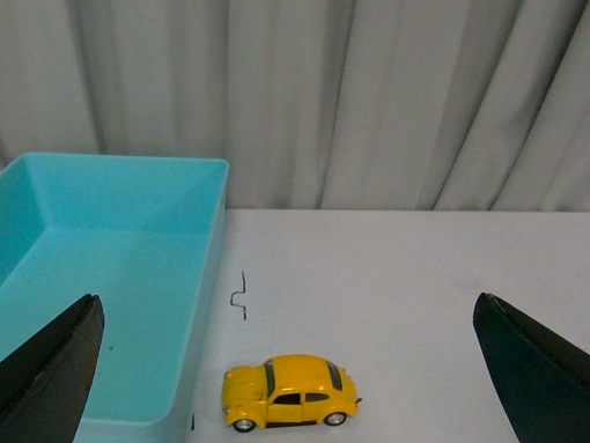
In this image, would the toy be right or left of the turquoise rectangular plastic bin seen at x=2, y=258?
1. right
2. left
1
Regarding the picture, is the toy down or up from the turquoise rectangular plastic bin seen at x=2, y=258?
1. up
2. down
2
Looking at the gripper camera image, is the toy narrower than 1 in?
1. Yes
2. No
2
